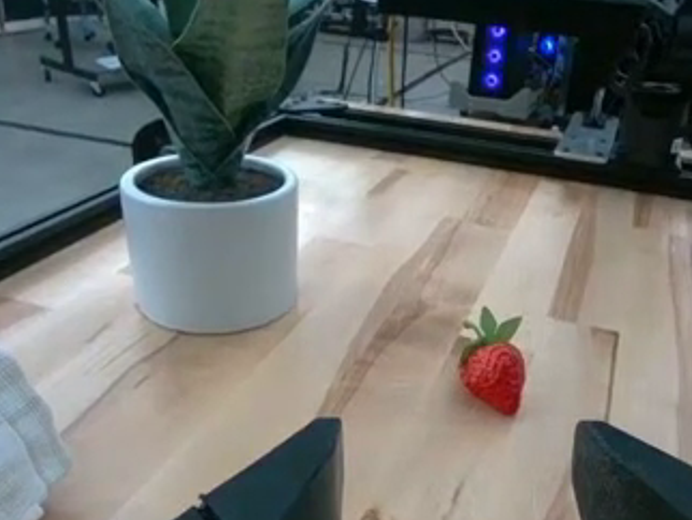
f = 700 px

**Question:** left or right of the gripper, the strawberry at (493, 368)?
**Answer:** Right!

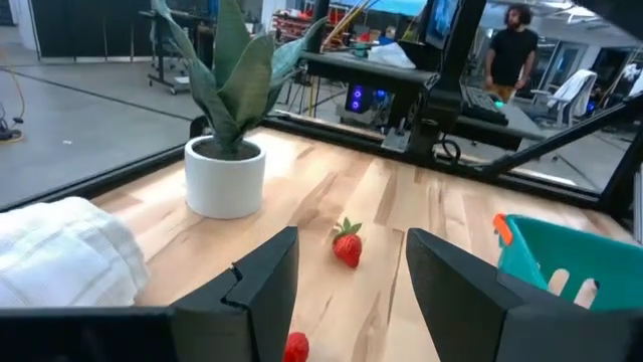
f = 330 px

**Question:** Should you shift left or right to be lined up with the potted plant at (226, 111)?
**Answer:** That's left.

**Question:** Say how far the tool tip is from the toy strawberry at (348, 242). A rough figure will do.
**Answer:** Approximately 29cm.

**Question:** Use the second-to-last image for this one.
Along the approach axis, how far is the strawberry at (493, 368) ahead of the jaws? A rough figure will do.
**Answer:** 25cm in the pointing direction.

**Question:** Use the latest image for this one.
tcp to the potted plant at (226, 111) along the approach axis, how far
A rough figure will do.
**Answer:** Estimated 29cm.

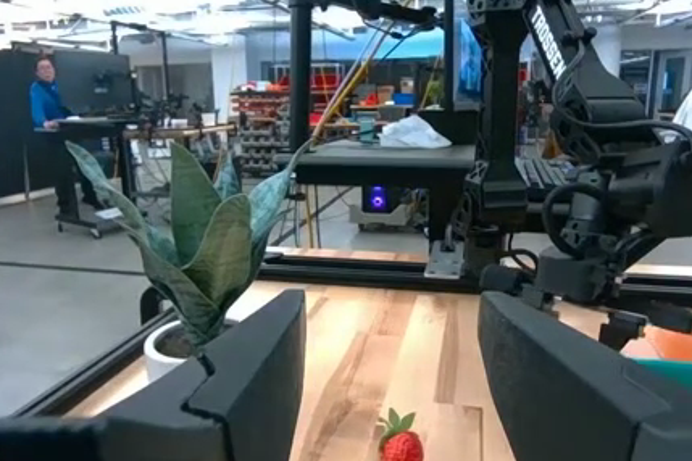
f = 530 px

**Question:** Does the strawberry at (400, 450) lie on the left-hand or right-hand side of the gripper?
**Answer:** The answer is right.

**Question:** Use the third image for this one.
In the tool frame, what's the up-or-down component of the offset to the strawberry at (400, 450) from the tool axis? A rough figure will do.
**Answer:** You need 21cm down.

